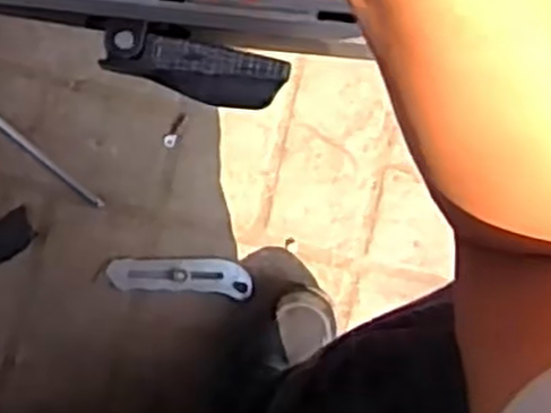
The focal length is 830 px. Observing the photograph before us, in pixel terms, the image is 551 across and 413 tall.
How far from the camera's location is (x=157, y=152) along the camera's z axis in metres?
0.760

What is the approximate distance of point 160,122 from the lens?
760 millimetres

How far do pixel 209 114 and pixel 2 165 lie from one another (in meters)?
0.195

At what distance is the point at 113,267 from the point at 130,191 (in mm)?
71

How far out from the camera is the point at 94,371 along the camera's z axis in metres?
0.730

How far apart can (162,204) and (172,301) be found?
9.0cm

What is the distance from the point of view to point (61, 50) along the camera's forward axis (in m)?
0.724

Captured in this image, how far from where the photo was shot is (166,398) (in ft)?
2.471

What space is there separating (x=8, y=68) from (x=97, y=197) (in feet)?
0.457

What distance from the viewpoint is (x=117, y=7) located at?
0.468 metres

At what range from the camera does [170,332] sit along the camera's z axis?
0.757 metres

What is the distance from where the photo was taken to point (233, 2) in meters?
0.467

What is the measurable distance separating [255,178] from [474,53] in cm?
55.7

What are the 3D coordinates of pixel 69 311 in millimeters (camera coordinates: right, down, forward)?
(-184, 94, 725)

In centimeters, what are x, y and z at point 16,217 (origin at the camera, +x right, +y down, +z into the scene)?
(-23.0, 1.0, 71.5)

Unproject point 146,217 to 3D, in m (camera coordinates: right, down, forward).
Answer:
(-0.119, 0.010, 0.754)

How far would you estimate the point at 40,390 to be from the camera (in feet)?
2.328

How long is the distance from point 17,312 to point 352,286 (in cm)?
31.2
